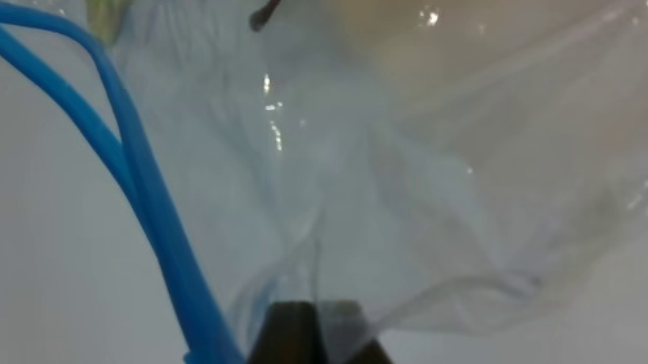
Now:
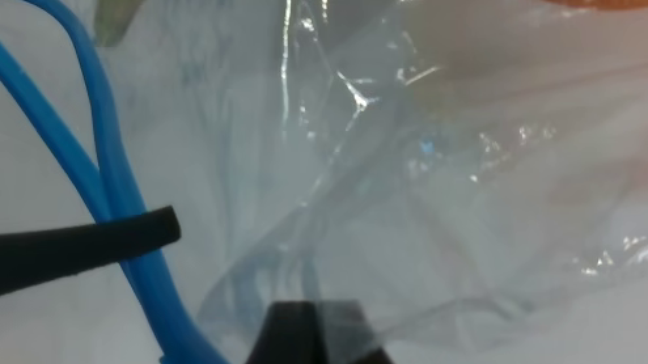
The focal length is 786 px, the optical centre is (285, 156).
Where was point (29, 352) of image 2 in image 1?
[39, 358]
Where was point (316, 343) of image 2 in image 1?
on the gripper
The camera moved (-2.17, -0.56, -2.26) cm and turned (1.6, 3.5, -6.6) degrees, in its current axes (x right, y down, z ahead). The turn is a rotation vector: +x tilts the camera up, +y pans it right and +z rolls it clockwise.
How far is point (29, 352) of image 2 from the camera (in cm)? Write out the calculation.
Same point in image 1: (39, 358)
Lens distortion: small
With the camera's turn undone = (39, 358) rotated by (-1.6, -3.5, 6.6) degrees = (-40, 353)
Disparity in x = -40 - 29 = -69 px
Pixels from centre = -40 - 285 = -325 px
Depth = (focal length * move right - pixels from centre * move ahead) / disparity = (786 * (-2.17) - (-325) * (-2.26)) / (-69) = (-1705.62 - 734.5) / (-69) = -2440.12 / (-69) = 35.4 cm
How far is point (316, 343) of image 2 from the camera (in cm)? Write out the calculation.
Same point in image 1: it moves with the camera, so can't triangulate
Depth by eye ~ 10.0 cm
